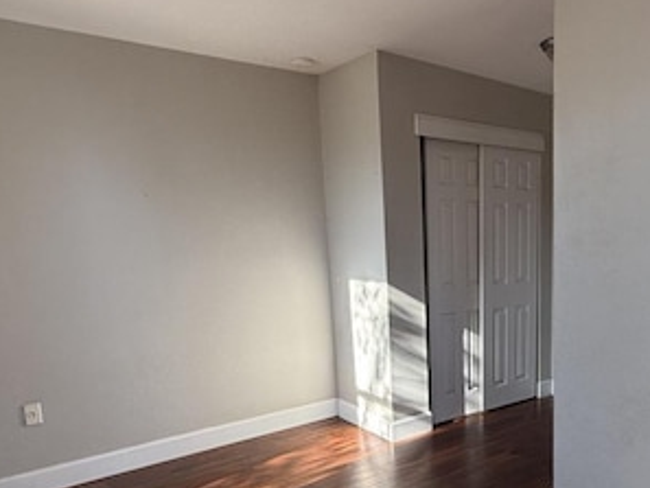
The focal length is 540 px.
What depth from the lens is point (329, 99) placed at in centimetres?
385

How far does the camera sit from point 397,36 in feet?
10.2

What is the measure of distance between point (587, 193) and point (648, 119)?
0.35 m

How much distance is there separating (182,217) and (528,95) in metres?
2.48

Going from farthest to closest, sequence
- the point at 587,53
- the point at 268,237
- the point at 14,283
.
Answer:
the point at 268,237
the point at 14,283
the point at 587,53

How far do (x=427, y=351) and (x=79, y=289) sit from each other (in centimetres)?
199

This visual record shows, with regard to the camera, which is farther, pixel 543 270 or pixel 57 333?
pixel 543 270

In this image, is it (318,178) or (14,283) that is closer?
(14,283)

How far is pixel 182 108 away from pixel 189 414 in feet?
5.94

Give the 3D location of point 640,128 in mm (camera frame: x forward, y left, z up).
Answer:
(1832, -1151, 428)

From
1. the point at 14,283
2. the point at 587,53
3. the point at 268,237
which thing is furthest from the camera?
the point at 268,237

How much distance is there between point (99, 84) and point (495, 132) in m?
2.31

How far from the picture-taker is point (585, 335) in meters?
2.04

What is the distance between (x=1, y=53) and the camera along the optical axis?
10.6 feet

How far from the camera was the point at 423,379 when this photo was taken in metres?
3.52

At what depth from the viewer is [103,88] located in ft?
11.2

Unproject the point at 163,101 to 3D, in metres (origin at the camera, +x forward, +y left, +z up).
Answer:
(3.54, 0.81, 0.75)

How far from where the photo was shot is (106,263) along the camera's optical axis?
3404mm

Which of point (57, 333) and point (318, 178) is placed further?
point (318, 178)

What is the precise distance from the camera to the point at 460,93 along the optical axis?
3.63 m

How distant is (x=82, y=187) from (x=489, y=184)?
2.39 meters

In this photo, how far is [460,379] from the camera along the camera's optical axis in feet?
12.1

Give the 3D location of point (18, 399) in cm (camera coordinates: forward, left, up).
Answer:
(320, 148, -83)
